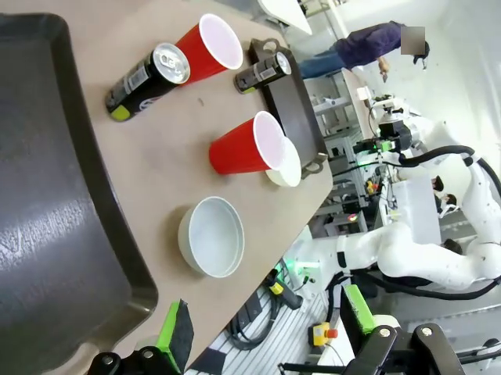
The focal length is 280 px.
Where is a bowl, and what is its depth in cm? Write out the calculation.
Location: (211, 230)
Endpoints: (210, 197), (210, 276)
Span in the image = 276 - 197 = 79 px
Physical span ≈ 11.2 cm
Distance = focal length * physical span / span in the image = 280 * 11.2 / 79 = 39.7 cm
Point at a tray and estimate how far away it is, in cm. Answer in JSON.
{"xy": [77, 285], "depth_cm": 25.2}
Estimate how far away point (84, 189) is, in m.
0.281
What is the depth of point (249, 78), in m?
0.564
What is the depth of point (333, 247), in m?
0.901
